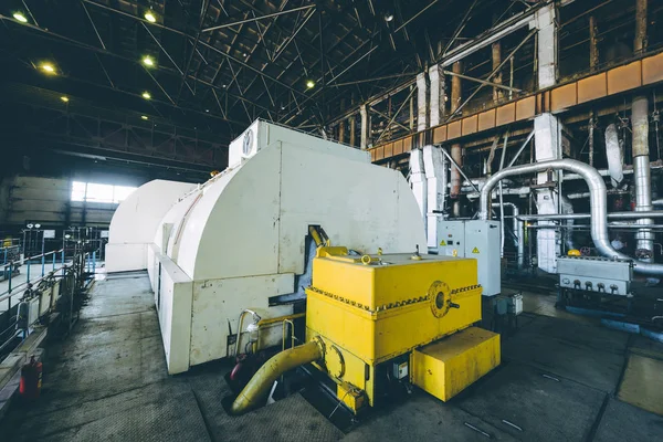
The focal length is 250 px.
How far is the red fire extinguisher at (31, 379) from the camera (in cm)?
223.0
